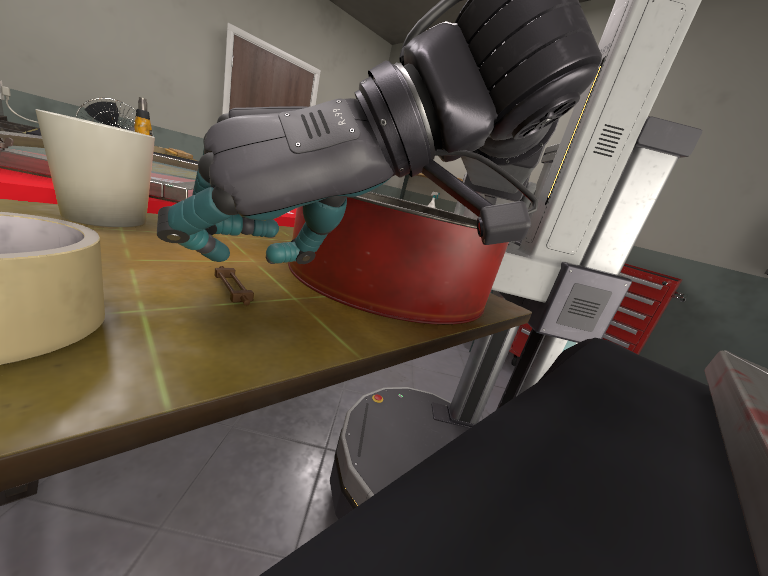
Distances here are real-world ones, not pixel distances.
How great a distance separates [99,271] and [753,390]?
383 millimetres

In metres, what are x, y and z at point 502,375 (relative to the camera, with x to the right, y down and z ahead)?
(0.870, 0.642, 2.197)

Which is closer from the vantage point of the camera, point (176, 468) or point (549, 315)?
point (549, 315)

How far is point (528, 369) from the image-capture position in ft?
2.465

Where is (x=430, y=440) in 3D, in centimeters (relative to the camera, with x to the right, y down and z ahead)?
(17.2, 56.3, 110.6)

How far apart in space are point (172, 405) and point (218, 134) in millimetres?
139

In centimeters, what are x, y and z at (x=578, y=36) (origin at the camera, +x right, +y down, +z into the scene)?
(9.7, -12.5, 14.9)

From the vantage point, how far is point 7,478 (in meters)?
0.101

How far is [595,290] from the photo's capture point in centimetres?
64.6

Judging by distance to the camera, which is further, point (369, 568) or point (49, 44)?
point (49, 44)

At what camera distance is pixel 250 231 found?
0.214m

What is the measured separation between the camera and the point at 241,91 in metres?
2.790

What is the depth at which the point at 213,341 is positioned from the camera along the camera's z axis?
179 mm

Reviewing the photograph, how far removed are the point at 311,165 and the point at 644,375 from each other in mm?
347

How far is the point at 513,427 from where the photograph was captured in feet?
0.530

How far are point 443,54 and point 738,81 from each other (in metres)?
2.767

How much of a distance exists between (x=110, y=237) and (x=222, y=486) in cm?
106.9

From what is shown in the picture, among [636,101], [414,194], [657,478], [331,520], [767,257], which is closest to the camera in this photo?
[657,478]

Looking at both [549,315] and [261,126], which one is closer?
[261,126]

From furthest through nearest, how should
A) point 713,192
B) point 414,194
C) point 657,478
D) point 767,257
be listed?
point 414,194, point 713,192, point 767,257, point 657,478

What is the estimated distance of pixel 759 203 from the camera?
1.696 m

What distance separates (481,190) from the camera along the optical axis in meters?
0.499

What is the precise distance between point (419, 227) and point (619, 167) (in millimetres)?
590
